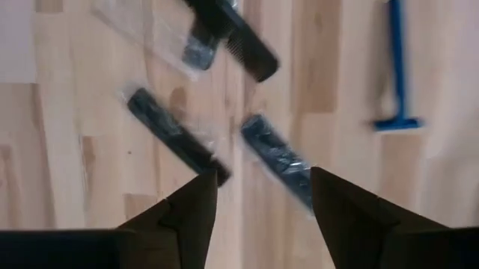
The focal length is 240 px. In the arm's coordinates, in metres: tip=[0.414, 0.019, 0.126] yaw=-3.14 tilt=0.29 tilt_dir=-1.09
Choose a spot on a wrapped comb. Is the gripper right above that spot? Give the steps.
Wrapped comb: pixel (281, 161)
Going straight down, the gripper lands at: (272, 139)
Gap right in the picture: about 0.008 m
Gap up in the picture: about -0.022 m
Picture right, in the arm's axes = (cos(yaw), sin(yaw)) = (cos(-3.14), sin(-3.14)) = (-1.000, -0.002)
Picture up, in the arm's axes = (-sin(yaw), cos(yaw)) = (0.002, -1.000)
Move = gap right * picture right + gap up * picture up = 0.008 * (-1.000, -0.002) + (-0.022) * (0.002, -1.000) = (-0.008, 0.022) m
Target = tip + move = (0.414, 0.019) + (-0.008, 0.022) = (0.406, 0.041) m
Length of the move = sqrt((-0.008)^2 + 0.022^2) = 0.023 m
Lined up (within 0.02 m)? 0.023 >= 0.02, so no
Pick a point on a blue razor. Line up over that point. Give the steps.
Blue razor: pixel (396, 67)
Going straight down, the gripper lands at: (272, 139)
Gap right in the picture: about 0.105 m
Gap up in the picture: about 0.066 m
Picture right, in the arm's axes = (cos(yaw), sin(yaw)) = (cos(-3.14), sin(-3.14)) = (-1.000, -0.002)
Picture up, in the arm's axes = (-sin(yaw), cos(yaw)) = (0.002, -1.000)
Move = gap right * picture right + gap up * picture up = 0.105 * (-1.000, -0.002) + 0.066 * (0.002, -1.000) = (-0.105, -0.066) m
Target = tip + move = (0.414, 0.019) + (-0.105, -0.066) = (0.309, -0.047) m
Length of the move = sqrt((-0.105)^2 + (-0.066)^2) = 0.124 m
Already lined up (within 0.02 m)? 0.124 >= 0.02, so no
